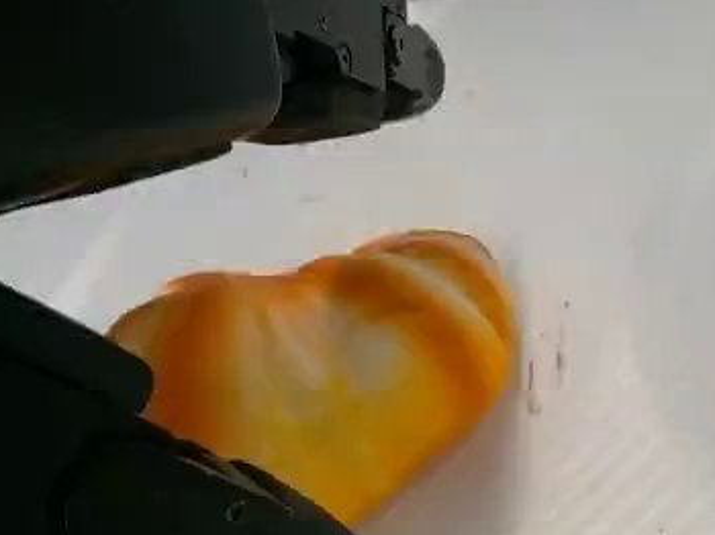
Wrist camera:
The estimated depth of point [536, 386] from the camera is 7.5 in.
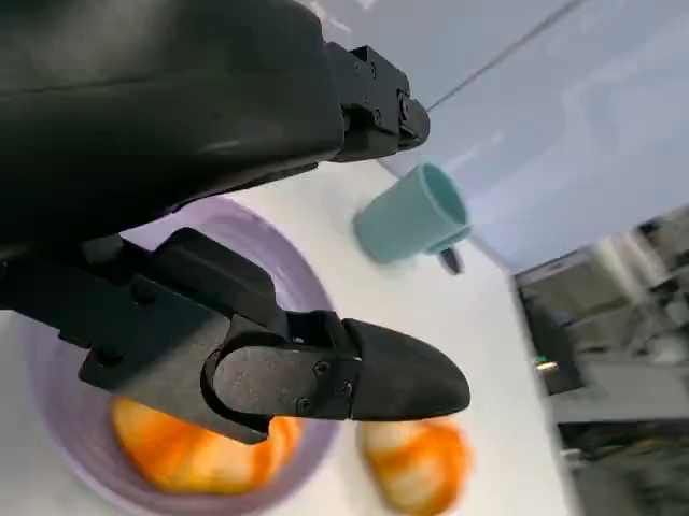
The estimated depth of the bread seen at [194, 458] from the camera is 7.8 in.
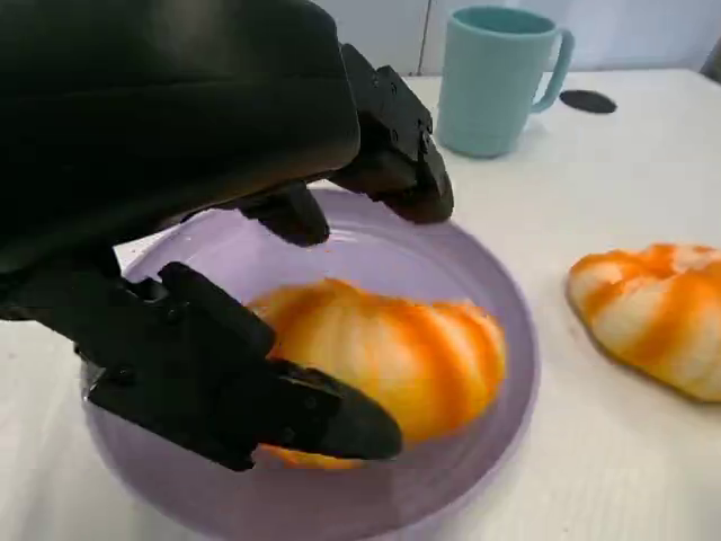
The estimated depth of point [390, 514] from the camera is 6.1 in.
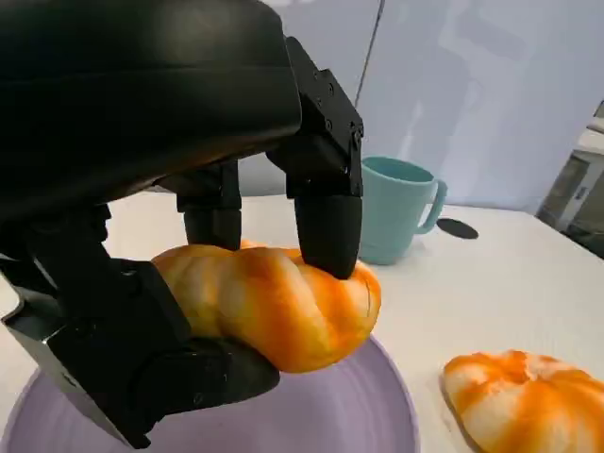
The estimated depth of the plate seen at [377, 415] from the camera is 8.3 in.
